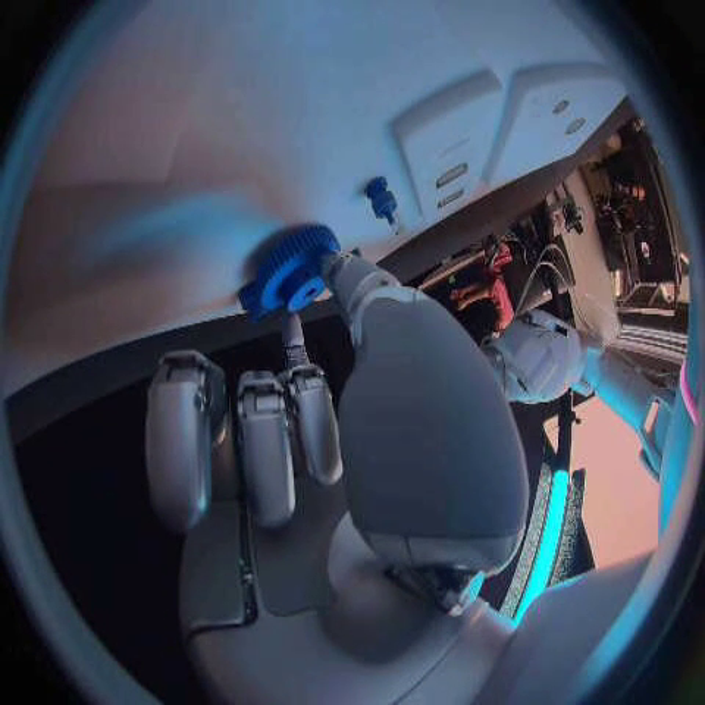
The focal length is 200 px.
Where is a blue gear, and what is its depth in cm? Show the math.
Position in the image: (290, 278)
Edge pixels: (254, 317), (331, 232)
Apparent size = sqrt((331 - 254)^2 + (317 - 232)^2) = 115 px
Physical size ≈ 7.2 cm
Distance = focal length * physical size / apparent size = 200 * 7.2 / 115 = 12.5 cm
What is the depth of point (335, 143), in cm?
6.1
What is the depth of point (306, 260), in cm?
11.9
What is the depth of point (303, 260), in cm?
11.8
